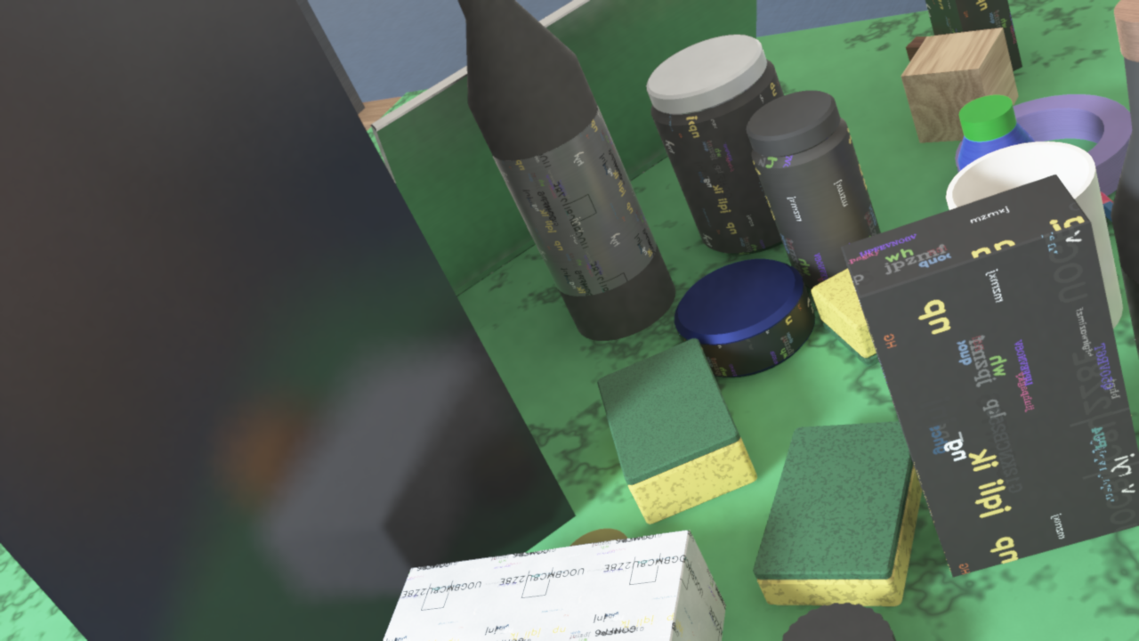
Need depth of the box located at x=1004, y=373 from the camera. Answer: 52.6 cm
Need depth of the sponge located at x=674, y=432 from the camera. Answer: 70.0 cm
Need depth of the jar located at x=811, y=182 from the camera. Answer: 76.0 cm
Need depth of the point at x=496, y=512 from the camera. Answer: 70.8 cm
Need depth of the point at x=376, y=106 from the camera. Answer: 211.5 cm
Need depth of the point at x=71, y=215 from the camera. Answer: 55.1 cm
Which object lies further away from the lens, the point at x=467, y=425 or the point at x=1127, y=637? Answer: the point at x=467, y=425
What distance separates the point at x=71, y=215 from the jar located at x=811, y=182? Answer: 42.3 cm
